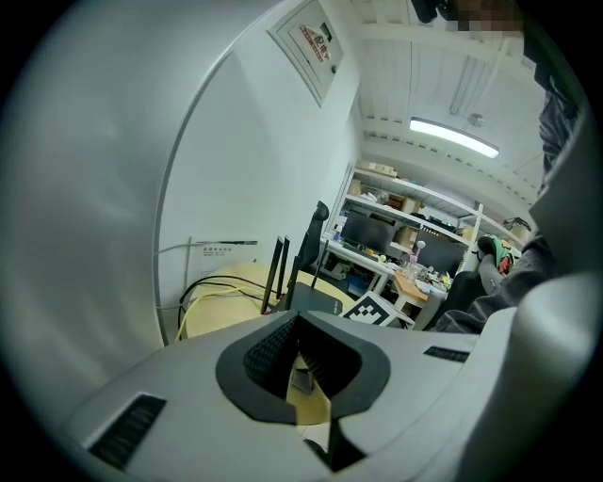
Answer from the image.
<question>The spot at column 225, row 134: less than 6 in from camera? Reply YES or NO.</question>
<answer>NO.</answer>
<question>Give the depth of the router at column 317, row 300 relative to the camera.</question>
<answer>16.3 in.</answer>
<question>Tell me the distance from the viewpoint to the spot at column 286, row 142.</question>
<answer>22.0 in.</answer>
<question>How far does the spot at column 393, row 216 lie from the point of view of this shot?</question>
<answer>83.3 in.</answer>
